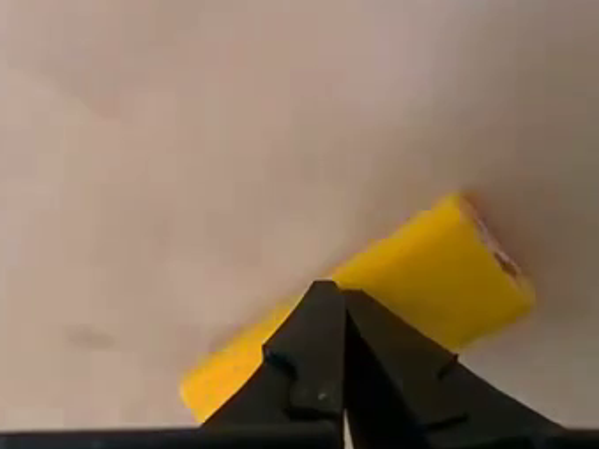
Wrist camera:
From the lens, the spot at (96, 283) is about fourteen centimetres away.
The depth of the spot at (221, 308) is thirteen centimetres.
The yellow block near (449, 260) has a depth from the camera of ten centimetres.
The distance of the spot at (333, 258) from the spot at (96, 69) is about seven centimetres.
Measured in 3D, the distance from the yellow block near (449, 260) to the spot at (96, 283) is nine centimetres.
